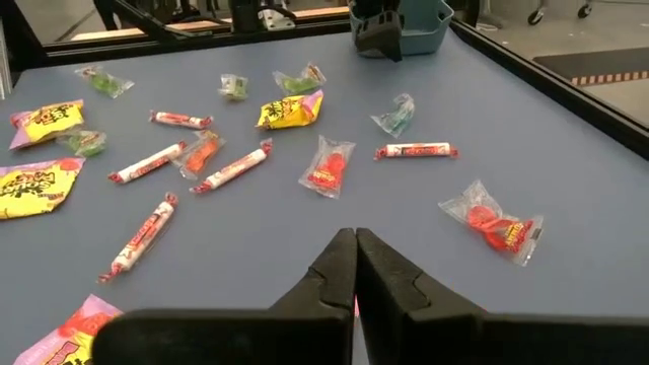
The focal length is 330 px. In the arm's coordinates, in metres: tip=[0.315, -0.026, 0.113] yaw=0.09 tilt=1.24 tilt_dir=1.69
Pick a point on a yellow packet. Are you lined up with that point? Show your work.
Yellow packet: at (291, 112)
Spot straight below the gripper: below the picture
Gap right in the picture ≈ -0.060 m
Gap up in the picture ≈ 0.263 m
Picture right, in the arm's axes = (cos(yaw), sin(yaw)) = (cos(0.09), sin(0.09)) = (0.996, 0.090)
Picture up, in the arm's axes = (-sin(yaw), cos(yaw)) = (-0.090, 0.996)
Move = gap right * picture right + gap up * picture up = -0.060 * (0.996, 0.090) + 0.263 * (-0.090, 0.996) = (-0.083, 0.257) m
Goal = tip + move = (0.315, -0.026) + (-0.083, 0.257) = (0.232, 0.231) m
Length of the move = sqrt((-0.083)^2 + 0.257^2) = 0.270 m
Lined up (within 0.02 m)? 0.270 >= 0.02, so no
